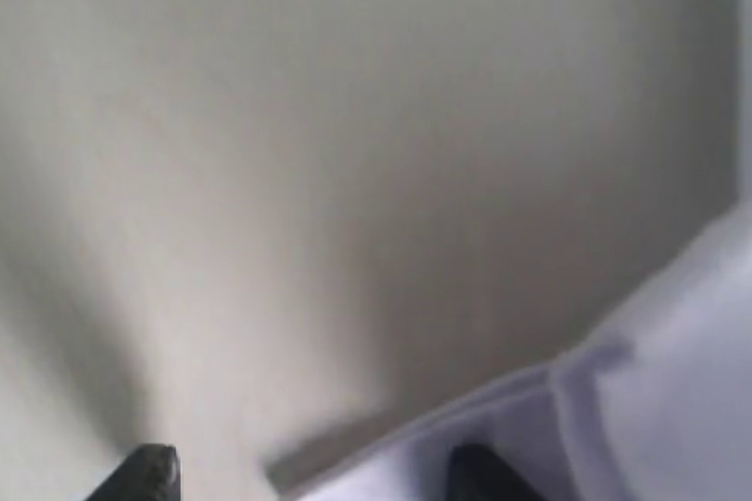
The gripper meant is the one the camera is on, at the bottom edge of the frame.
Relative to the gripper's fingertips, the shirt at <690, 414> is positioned 55 mm to the right, 16 mm up and 3 mm back.
